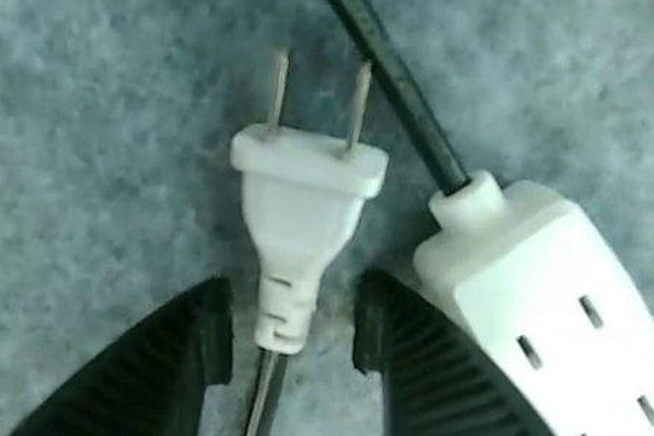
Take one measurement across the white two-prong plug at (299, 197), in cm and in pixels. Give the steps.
Real size: about 2.1 cm
Edges: (232, 165), (355, 225)
Size in the image = sqrt((355 - 232)^2 + (225 - 165)^2) = 137 px
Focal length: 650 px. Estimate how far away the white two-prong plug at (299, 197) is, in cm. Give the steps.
Distance from the camera = focal length * real size / size in the image = 650 * 2.1 / 137 = 10.0 cm
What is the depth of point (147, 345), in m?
0.098
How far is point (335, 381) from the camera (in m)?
0.124
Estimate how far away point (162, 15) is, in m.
0.103
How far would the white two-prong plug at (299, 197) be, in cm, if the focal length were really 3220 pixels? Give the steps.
Distance from the camera = focal length * real size / size in the image = 3220 * 2.1 / 137 = 49.4 cm
